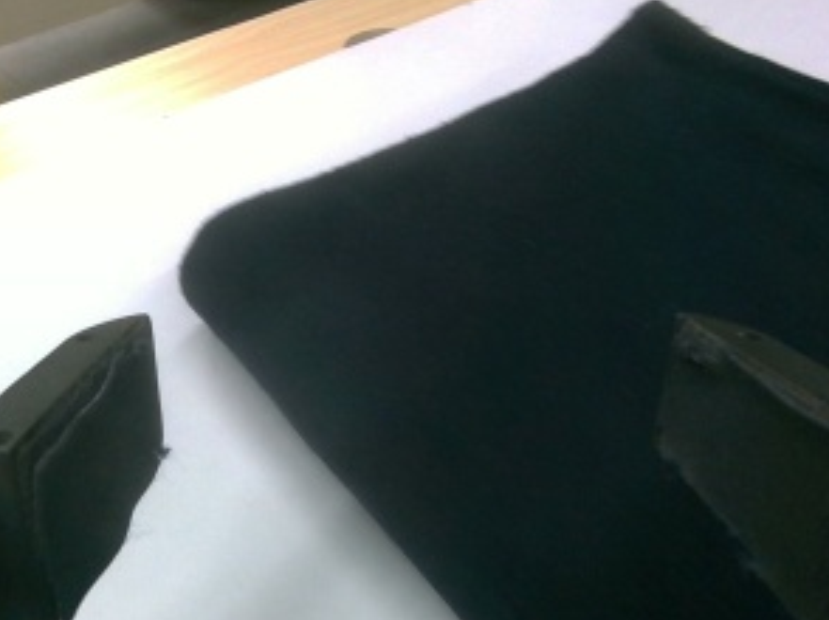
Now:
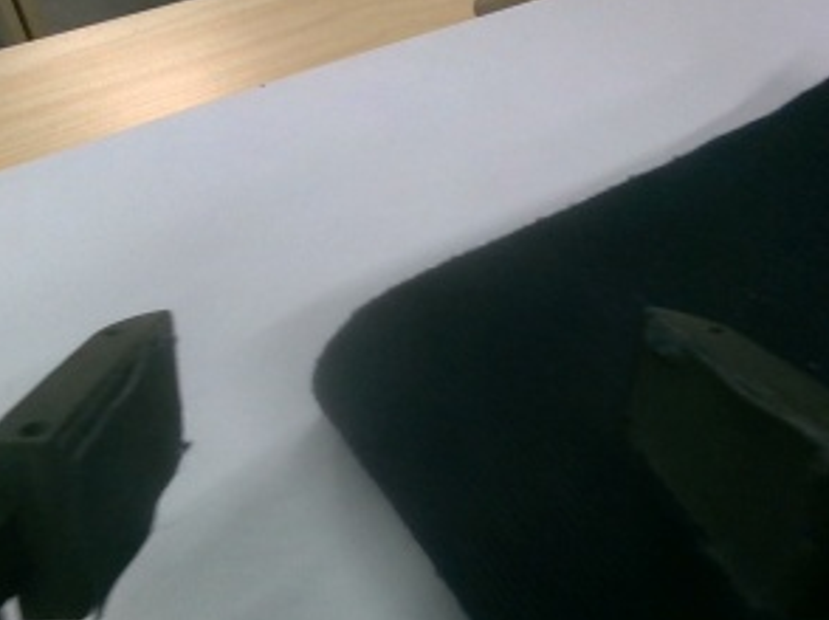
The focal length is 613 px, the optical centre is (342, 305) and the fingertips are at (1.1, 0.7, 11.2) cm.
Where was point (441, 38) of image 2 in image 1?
[314, 65]
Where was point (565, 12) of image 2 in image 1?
[409, 39]
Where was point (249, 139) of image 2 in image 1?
[154, 153]
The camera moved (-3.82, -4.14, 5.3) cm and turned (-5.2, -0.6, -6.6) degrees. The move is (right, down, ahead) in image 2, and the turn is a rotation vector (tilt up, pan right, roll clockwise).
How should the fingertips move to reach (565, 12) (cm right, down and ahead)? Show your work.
Match in image 1: (409, 39)
Lens distortion: small
Corrected for the turn = (409, 39) rotated by (5.2, 0.6, 6.6) degrees = (453, -20)
Disparity in x = 453 - 565 = -112 px
Pixels from centre = 453 - 342 = 111 px
Depth = (focal length × move right - pixels from centre × move ahead) / disparity = (613 × (-3.82) - 111 × 5.3) / (-112) = (-2341.66 - 588.3) / (-112) = -2929.96 / (-112) = 26.2 cm
Right of the camera ≈ 9.6 cm
Down from the camera ≈ -12.7 cm
Offset = (right, down, depth) - fingertips = (9.6, -12.7, 26.2) - (1.1, 0.7, 11.2) = (8.5, -13.4, 15.0) cm
If I closed now, would that point be between the fingertips? no
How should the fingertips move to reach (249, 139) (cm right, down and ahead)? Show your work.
Match in image 1: (154, 153)
Lens distortion: small
Corrected for the turn = (154, 153) rotated by (5.2, 0.6, 6.6) degrees = (178, 72)
Disparity in x = 178 - 249 = -71 px
Pixels from centre = 178 - 342 = -164 px
Depth = (focal length × move right - pixels from centre × move ahead) / disparity = (613 × (-3.82) - (-164) × 5.3) / (-71) = (-2341.66 - (-869.2)) / (-71) = -1472.46 / (-71) = 20.7 cm
Right of the camera = (x - centre x) × depth / focal length = (249 - 342) × 20.7 / 613 = -3.1 cm
Down from the camera = (y - centre y) × depth / focal length = (139 - 305) × 20.7 / 613 = -5.6 cm
Offset = (right, down, depth) - fingertips = (-3.1, -5.6, 20.7) - (1.1, 0.7, 11.2) = (-4.2, -6.3, 9.5) cm
If I closed now, would that point be between the fingertips? no
